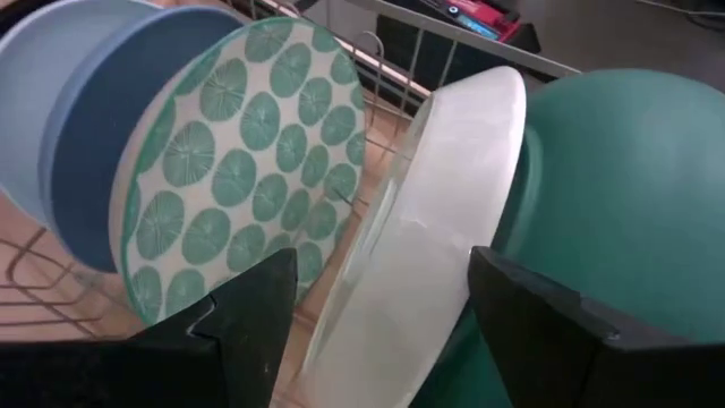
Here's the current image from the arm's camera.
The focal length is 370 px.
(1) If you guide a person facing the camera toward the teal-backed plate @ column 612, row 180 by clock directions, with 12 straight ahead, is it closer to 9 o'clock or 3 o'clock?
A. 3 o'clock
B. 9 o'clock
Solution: B
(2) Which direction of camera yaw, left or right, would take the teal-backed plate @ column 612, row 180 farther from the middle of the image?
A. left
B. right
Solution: A
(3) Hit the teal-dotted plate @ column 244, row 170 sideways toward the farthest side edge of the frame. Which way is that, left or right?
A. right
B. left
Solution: A
